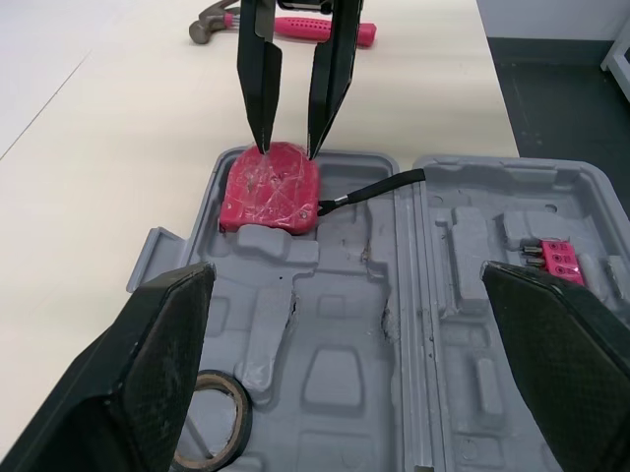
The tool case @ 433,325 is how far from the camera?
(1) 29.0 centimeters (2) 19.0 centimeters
2
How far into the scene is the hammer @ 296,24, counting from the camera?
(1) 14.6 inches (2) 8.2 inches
1
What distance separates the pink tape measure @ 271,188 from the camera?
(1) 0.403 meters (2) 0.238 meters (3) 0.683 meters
2
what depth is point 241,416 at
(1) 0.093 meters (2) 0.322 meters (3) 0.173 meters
3
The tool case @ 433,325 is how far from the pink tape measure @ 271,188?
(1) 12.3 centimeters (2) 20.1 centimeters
1
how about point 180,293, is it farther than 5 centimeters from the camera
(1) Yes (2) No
1
